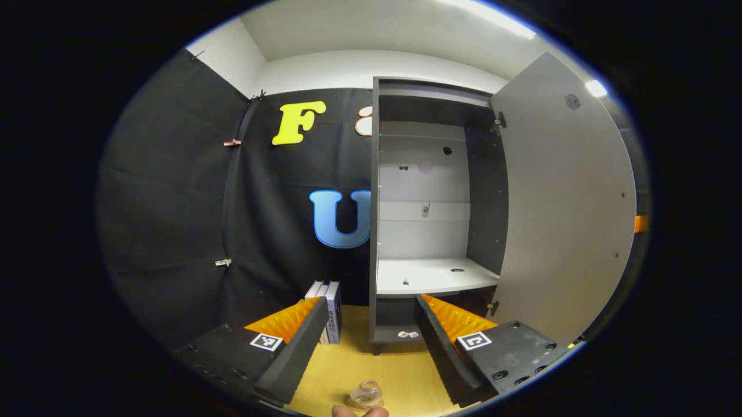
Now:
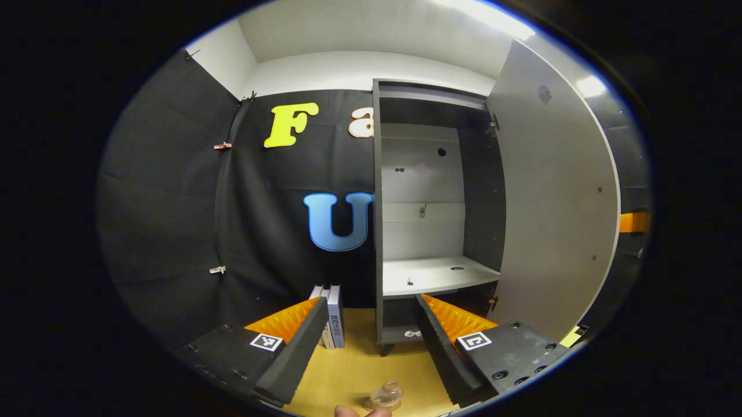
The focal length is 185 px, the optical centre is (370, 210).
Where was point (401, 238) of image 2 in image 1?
[402, 237]
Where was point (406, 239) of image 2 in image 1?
[407, 238]
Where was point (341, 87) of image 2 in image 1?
[348, 85]
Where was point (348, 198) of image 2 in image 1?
[352, 195]
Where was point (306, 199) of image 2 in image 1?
[312, 196]
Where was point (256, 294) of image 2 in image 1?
[260, 288]
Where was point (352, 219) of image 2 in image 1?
[357, 216]
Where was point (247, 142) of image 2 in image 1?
[256, 139]
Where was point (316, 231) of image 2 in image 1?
[320, 228]
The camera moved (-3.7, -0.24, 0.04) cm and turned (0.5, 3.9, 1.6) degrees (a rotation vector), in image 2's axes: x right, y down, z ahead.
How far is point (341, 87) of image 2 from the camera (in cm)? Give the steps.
Same point in image 1: (348, 85)
Lens distortion: too large to triangulate
Depth ≈ 83.9 cm
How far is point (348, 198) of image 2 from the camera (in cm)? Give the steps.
Same point in image 1: (352, 195)
Lens distortion: small
With the camera's turn undone = (352, 195) rotated by (-0.5, -3.9, -1.6) degrees = (339, 197)
Disparity in x = 339 − 348 = -9 px, too small to triangulate
Depth ≈ 83.7 cm
